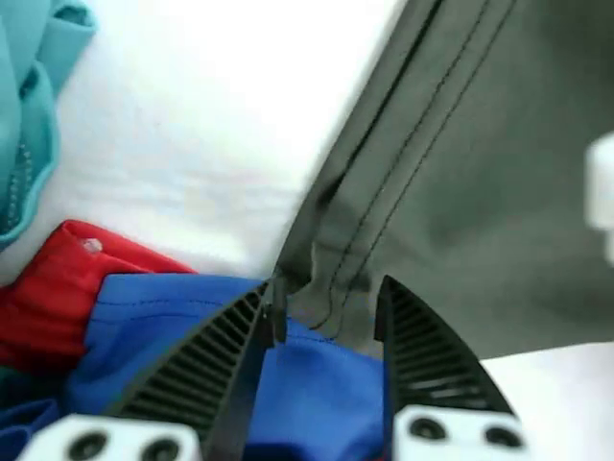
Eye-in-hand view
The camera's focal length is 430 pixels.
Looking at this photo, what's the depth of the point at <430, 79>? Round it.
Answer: 13 centimeters
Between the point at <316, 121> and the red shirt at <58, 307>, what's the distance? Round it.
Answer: 10 centimeters
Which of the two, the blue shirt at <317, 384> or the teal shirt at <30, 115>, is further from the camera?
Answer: the blue shirt
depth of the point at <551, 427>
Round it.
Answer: 17 centimeters
